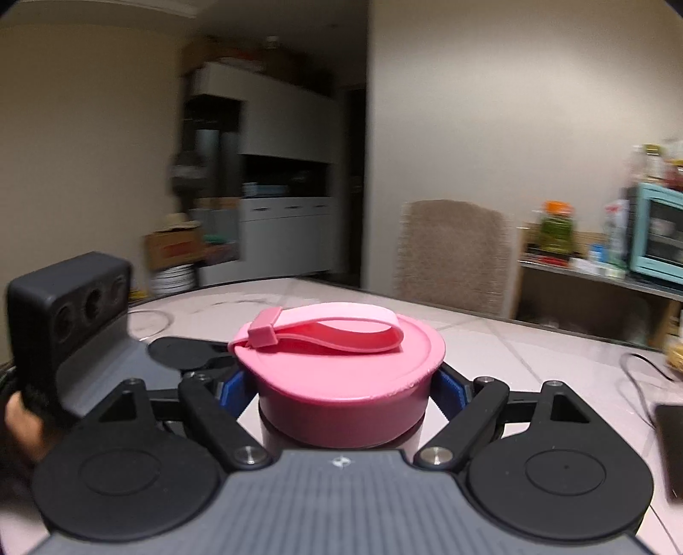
How far away from the viewer does the spot at (507, 220) sit?

~40.6 in.

What depth would a depth sensor at the camera report for the pink cap?

~4.3 in.

Locate a padded chair with one point.

(453, 252)

